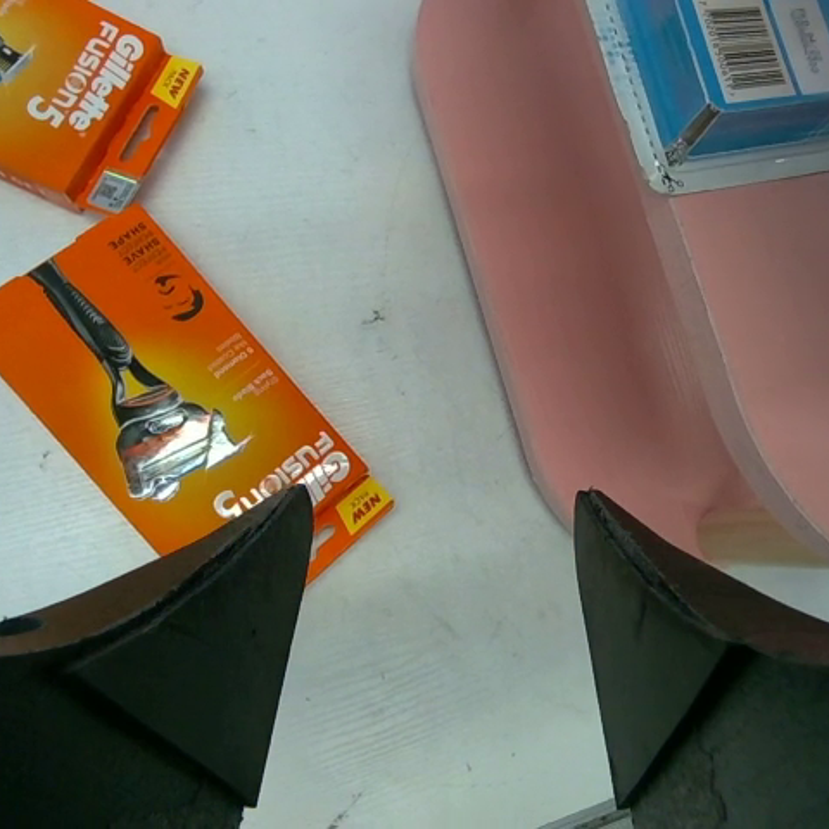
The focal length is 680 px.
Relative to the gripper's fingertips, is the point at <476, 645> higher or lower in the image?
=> Lower
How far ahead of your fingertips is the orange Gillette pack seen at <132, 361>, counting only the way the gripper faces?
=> 14.0 cm
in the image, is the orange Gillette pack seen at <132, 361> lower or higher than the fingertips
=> Higher
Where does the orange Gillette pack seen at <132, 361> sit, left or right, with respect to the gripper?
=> Left
